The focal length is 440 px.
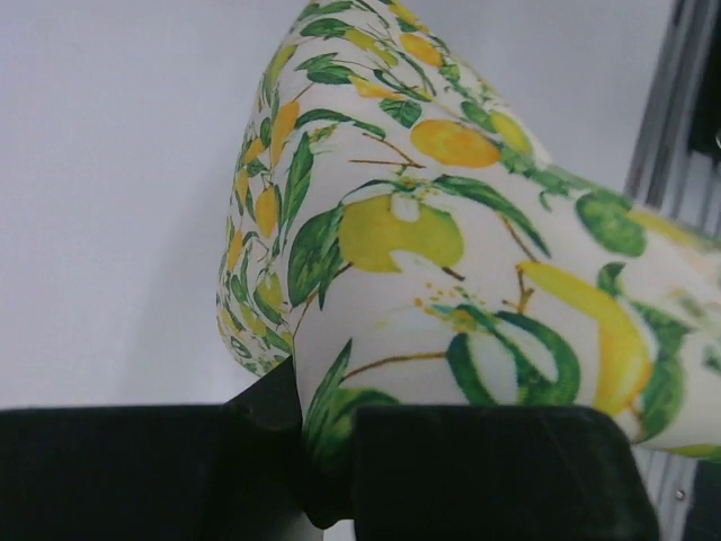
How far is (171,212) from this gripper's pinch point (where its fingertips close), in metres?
0.236

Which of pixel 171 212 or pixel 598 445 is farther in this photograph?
pixel 171 212

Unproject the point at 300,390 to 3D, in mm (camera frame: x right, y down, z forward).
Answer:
(-12, 22, 85)

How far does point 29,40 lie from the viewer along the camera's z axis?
0.317 m

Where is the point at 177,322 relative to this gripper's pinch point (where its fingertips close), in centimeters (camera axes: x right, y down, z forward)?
(-13.2, 1.8, 17.7)

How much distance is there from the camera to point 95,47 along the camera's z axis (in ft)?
1.067

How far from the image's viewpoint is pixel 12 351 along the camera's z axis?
0.304 metres

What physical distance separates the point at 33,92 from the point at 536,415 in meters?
0.404

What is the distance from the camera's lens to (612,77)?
1.352 feet

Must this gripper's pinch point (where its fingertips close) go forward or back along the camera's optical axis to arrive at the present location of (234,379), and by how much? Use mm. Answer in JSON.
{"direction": "forward", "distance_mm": 182}

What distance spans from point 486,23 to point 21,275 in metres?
0.425

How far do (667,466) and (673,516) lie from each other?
4.5cm

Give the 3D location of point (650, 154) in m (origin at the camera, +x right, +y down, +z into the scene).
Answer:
(0.272, -0.116, 0.414)

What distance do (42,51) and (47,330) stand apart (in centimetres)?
20.3

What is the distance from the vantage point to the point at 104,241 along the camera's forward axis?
1.048 ft

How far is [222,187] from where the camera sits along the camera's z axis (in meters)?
0.338

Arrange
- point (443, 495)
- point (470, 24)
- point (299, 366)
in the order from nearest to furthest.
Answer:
point (443, 495) < point (299, 366) < point (470, 24)

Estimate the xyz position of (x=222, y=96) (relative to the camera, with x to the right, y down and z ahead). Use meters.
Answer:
(-0.110, -0.141, 0.342)

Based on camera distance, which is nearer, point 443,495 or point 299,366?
point 443,495

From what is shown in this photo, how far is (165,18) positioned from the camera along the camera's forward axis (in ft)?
1.105

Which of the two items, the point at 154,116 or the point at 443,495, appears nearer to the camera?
the point at 443,495

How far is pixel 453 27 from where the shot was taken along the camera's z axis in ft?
1.259

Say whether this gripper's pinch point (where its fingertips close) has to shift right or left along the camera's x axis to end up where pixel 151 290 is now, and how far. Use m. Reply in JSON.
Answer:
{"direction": "left", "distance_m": 0.151}

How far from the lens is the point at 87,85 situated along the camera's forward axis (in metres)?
0.323

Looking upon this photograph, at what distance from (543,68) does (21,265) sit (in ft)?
1.489

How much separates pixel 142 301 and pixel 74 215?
0.078m

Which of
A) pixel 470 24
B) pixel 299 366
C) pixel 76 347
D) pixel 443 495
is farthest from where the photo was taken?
pixel 470 24
